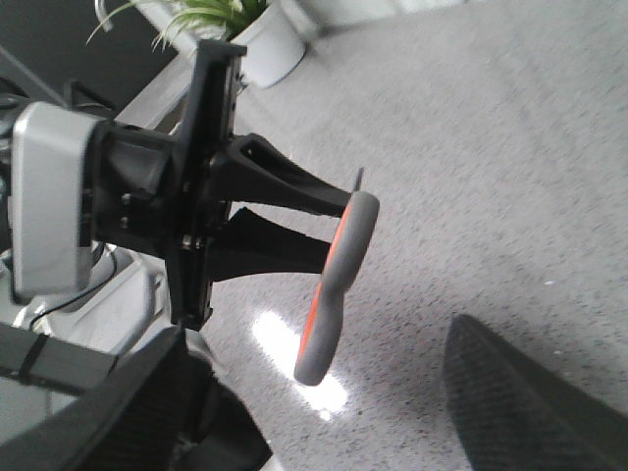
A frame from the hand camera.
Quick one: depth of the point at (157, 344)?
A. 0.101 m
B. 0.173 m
A. 0.101 m
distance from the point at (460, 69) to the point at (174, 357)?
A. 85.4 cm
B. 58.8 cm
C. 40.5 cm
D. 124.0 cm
B. 58.8 cm
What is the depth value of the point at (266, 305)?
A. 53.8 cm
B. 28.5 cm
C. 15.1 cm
A. 53.8 cm
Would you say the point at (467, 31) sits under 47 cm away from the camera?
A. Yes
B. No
B. No
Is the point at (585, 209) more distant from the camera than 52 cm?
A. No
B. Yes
A. No
